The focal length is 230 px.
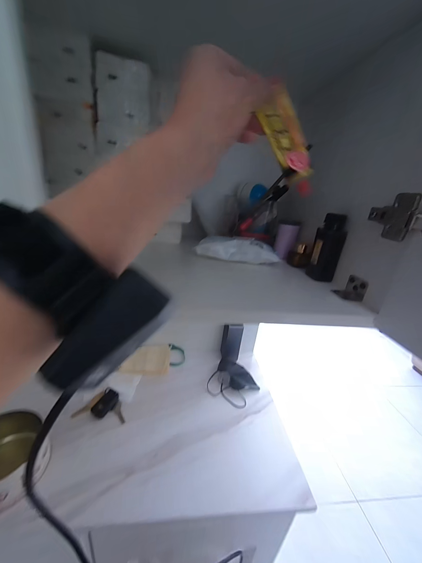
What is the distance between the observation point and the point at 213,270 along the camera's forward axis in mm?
660

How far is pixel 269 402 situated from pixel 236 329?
0.669 feet

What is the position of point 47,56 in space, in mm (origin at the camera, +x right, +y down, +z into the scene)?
(-248, -341, 346)

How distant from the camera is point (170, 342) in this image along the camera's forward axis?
0.707 meters

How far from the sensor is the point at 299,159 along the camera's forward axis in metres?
0.218

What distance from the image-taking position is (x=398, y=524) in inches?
46.60

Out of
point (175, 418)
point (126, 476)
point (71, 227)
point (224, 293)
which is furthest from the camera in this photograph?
point (224, 293)

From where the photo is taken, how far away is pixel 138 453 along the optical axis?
1.449 feet

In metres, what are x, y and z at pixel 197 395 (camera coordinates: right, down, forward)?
(-0.035, 0.288, 0.576)

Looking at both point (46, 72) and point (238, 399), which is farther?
point (238, 399)

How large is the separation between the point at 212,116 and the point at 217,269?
0.503m

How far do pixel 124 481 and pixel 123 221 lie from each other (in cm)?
47.2

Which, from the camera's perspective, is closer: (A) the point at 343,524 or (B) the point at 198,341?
(B) the point at 198,341

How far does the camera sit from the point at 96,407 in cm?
49.6

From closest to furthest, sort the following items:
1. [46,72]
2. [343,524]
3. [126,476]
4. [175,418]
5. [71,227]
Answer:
1. [71,227]
2. [46,72]
3. [126,476]
4. [175,418]
5. [343,524]

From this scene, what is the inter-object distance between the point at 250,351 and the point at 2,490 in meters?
0.589

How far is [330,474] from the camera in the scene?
131.9cm

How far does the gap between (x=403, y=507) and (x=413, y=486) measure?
0.136 metres

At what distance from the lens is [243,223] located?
1.627ft

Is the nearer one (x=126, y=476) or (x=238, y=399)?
(x=126, y=476)

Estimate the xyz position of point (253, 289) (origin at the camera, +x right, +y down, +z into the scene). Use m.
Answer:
(0.120, 0.022, 0.641)

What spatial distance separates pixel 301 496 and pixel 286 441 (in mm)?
93

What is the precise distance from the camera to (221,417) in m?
0.526
